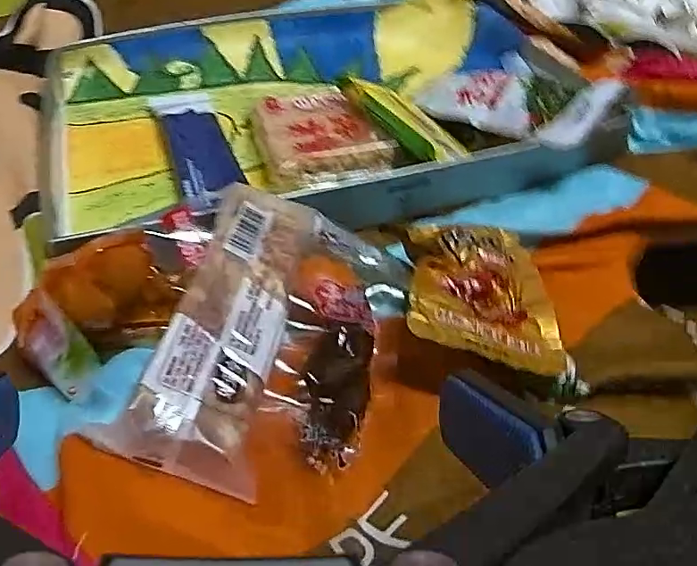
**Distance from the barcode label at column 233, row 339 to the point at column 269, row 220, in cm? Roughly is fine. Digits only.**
6

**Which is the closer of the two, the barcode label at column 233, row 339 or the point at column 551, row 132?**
barcode label at column 233, row 339

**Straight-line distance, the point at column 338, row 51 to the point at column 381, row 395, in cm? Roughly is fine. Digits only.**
35

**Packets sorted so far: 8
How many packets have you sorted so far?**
8 packets

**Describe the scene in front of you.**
A tray painted with a bright landscape holds several packets, and more clear and gold packages lie in front of it. They all rest on a cloth with orange, brown and light blue patches. Dark gripper parts show along the bottom of the view.

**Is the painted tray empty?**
No, there are several packets in it.

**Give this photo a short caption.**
Packaged snacks on a colourful cloth

